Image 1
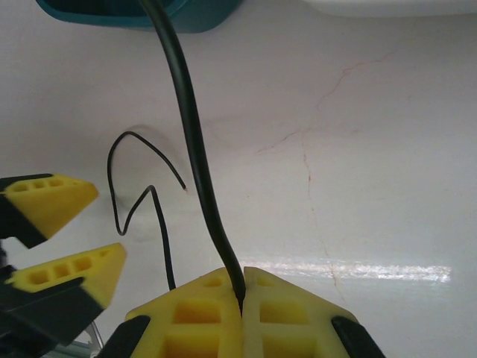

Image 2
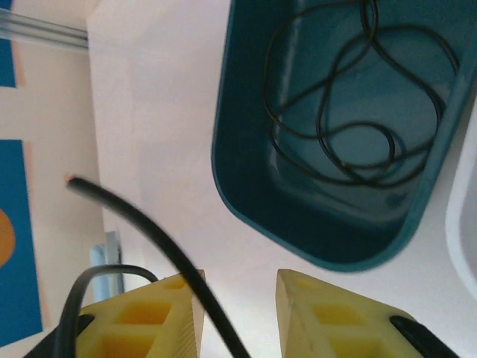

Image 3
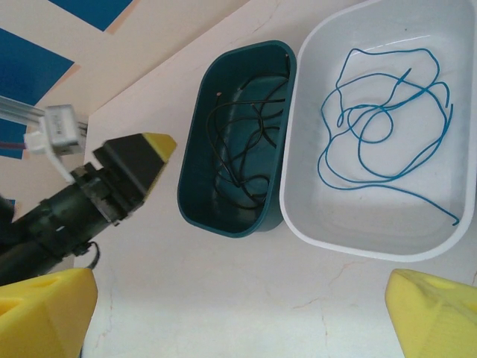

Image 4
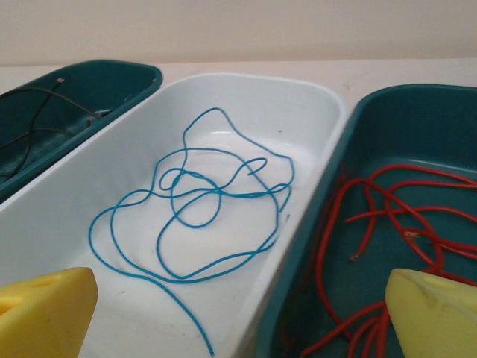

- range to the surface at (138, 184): 253 mm.
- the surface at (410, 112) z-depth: 216 mm.
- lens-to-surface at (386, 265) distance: 179 mm.
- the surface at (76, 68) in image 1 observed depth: 290 mm.
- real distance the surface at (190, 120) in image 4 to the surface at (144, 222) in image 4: 112 mm.
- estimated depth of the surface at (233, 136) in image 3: 455 mm.
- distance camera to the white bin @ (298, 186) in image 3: 327 mm.
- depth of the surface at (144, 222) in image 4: 228 mm.
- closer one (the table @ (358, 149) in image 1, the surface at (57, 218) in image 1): The table @ (358, 149) in image 1.
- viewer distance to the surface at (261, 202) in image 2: 247 mm.
